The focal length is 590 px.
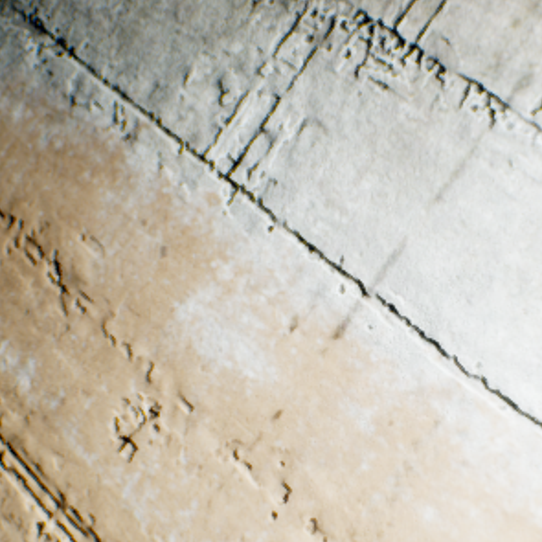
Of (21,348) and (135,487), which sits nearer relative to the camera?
(135,487)

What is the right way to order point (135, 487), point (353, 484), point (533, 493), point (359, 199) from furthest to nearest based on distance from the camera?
point (135, 487), point (359, 199), point (353, 484), point (533, 493)

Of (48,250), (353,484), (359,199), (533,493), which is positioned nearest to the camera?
(533,493)

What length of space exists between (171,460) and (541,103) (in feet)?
2.66

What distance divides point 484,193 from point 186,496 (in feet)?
2.23

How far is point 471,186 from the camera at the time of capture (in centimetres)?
88

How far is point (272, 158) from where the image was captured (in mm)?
1053

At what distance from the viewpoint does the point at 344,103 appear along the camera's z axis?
101 centimetres

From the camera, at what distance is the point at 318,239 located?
0.98 m

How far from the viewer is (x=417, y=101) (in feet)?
3.12

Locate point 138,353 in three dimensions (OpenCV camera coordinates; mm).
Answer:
(-220, 153, 1086)

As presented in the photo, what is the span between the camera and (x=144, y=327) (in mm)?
1094

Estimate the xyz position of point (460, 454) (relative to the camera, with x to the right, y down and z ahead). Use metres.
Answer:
(0.27, 0.26, 0.78)

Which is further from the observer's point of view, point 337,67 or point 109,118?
point 109,118

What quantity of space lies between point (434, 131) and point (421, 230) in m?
0.16

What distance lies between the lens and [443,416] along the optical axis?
2.65 ft

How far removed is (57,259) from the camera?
4.01ft

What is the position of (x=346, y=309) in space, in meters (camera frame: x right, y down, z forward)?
(0.12, 0.06, 0.92)

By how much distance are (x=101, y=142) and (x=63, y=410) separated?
0.50 metres

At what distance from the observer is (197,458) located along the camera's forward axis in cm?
98

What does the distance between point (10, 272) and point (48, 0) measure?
54 centimetres

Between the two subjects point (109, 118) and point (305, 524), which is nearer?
point (305, 524)
